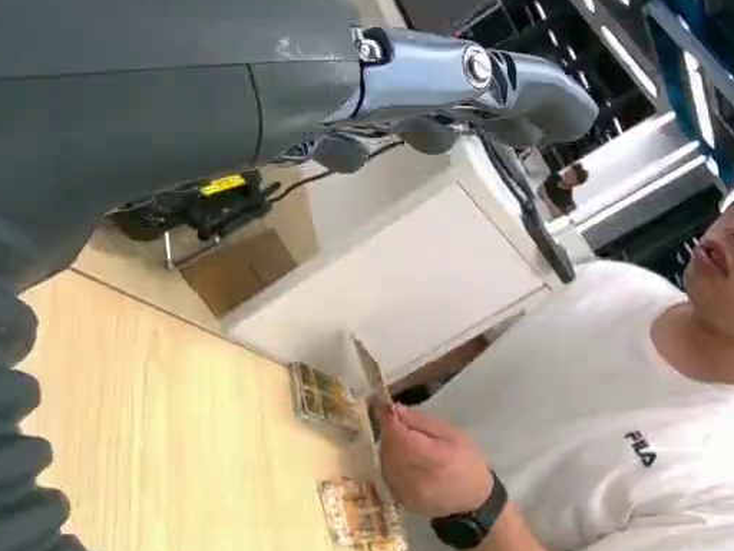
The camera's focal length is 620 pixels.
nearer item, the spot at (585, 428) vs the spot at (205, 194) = spot at (205, 194)
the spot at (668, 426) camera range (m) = 0.561
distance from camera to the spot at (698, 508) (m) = 0.520
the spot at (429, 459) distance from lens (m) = 0.491
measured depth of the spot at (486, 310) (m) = 0.557
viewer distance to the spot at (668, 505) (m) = 0.531
